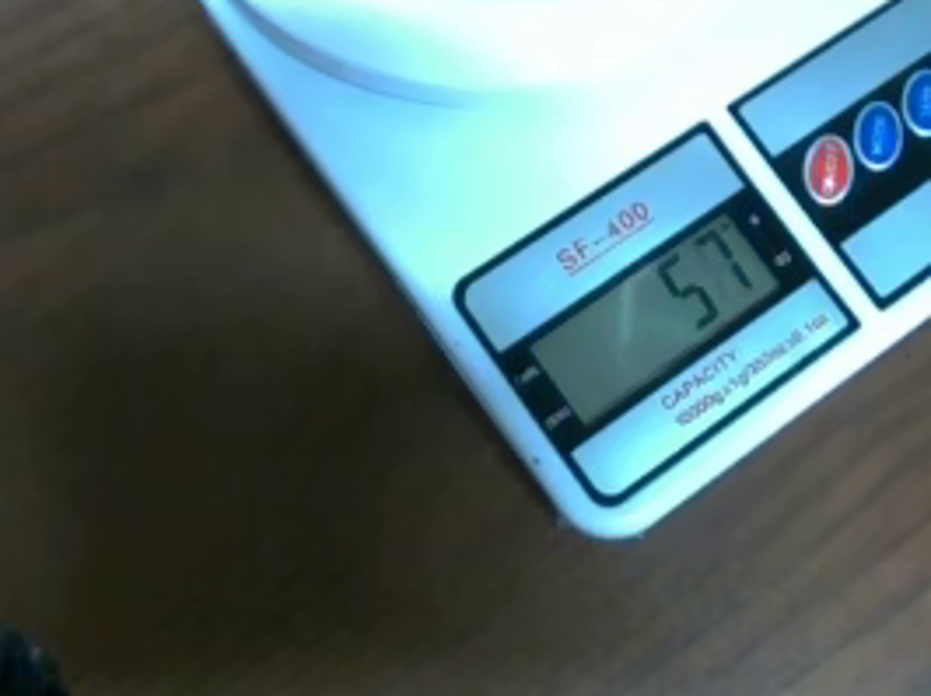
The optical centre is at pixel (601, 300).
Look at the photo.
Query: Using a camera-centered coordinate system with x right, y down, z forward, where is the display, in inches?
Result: (0.7, -0.1, 9.4)
